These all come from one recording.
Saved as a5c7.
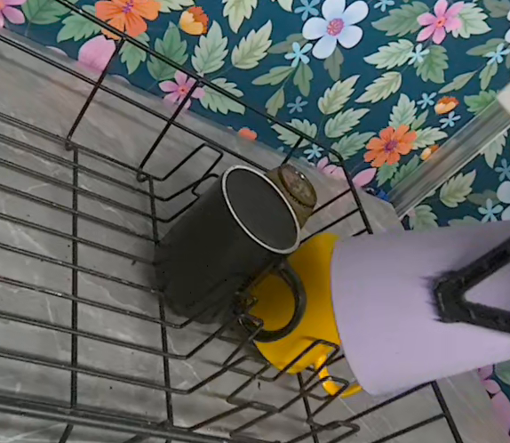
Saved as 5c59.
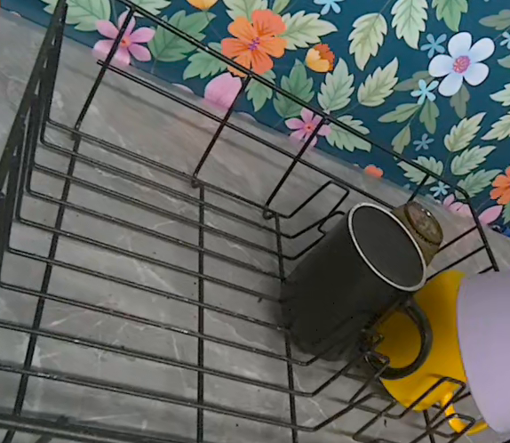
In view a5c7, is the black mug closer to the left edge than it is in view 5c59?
Yes
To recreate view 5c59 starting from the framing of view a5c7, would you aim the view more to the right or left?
Left
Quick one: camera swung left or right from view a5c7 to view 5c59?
Left
